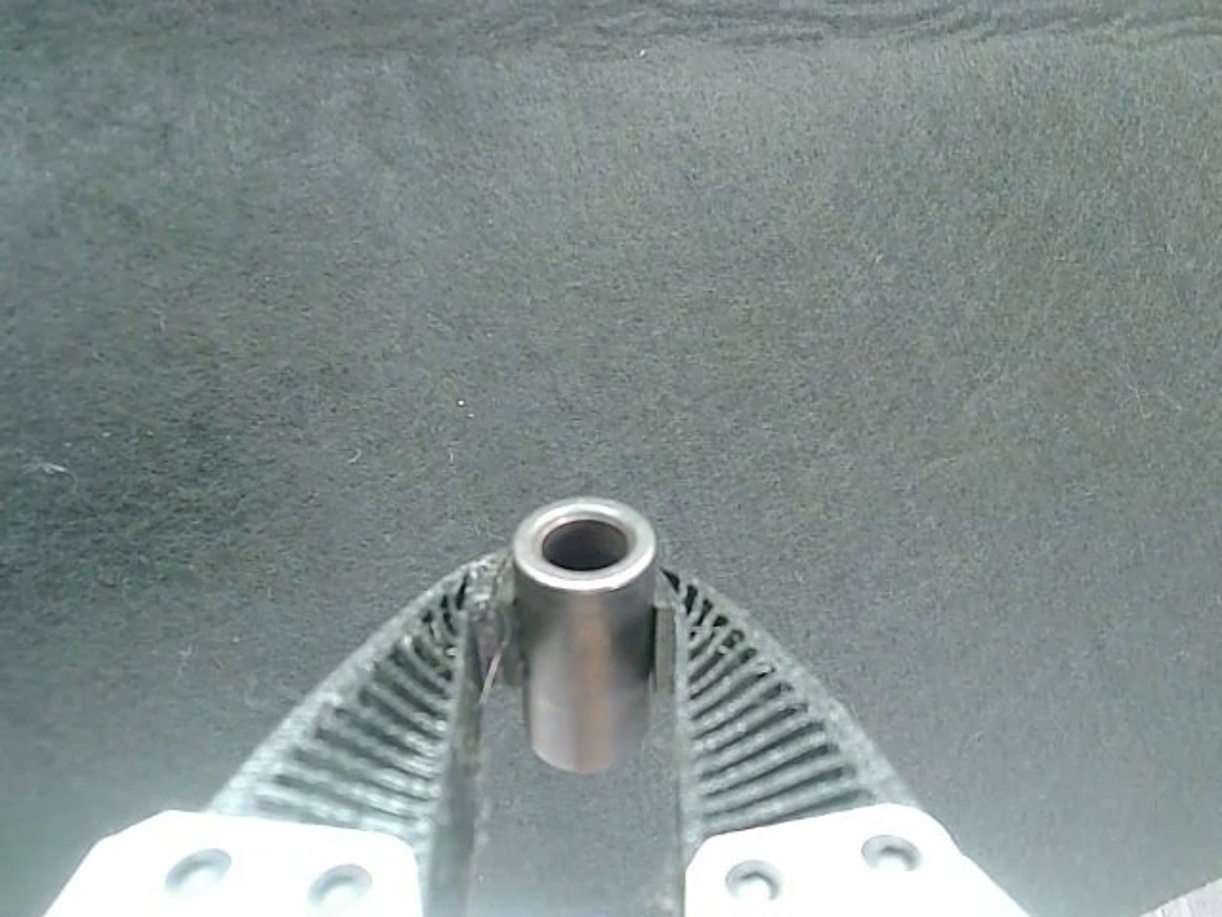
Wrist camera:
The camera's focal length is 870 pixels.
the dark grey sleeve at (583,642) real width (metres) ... 0.02
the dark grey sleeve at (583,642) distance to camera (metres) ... 0.12
